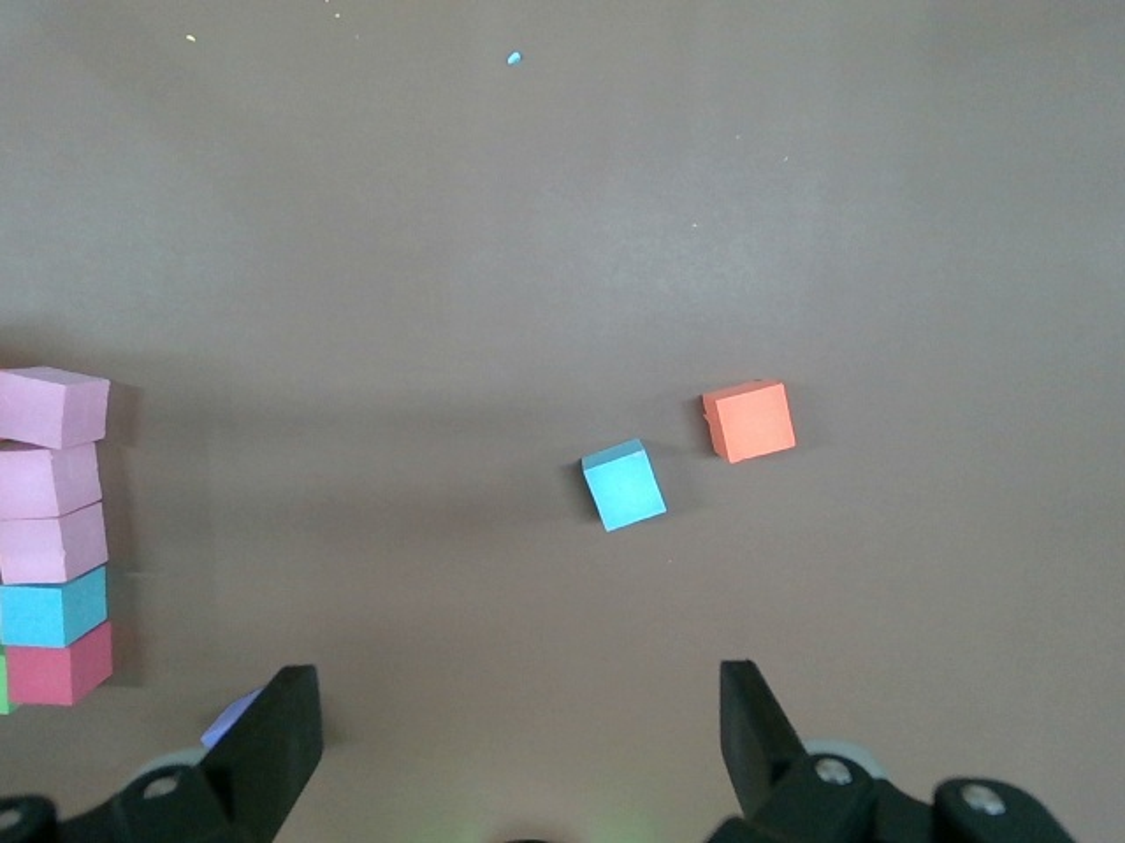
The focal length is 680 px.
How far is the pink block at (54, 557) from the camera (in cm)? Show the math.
True size ≈ 6.1 cm
Edge pixels: (46, 518), (59, 582)
Size in pixels = √((59 − 46)² + (582 − 518)²) = 65 px
Depth = focal length × true size / size in pixels = 680 × 6.1 / 65 = 63.8 cm
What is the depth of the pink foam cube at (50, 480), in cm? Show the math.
True size ≈ 6.1 cm
Edge pixels: (50, 450), (50, 517)
Size in pixels = 517 − 450 = 67 px
Depth = focal length × true size / size in pixels = 680 × 6.1 / 67 = 61.9 cm
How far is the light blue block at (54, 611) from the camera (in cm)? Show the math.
True size ≈ 6.1 cm
Edge pixels: (49, 585), (62, 647)
Size in pixels = √((62 − 49)² + (647 − 585)²) = 63 px
Depth = focal length × true size / size in pixels = 680 × 6.1 / 63 = 65.8 cm
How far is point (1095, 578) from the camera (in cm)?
68.3
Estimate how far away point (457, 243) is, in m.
0.63
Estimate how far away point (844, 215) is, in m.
0.63
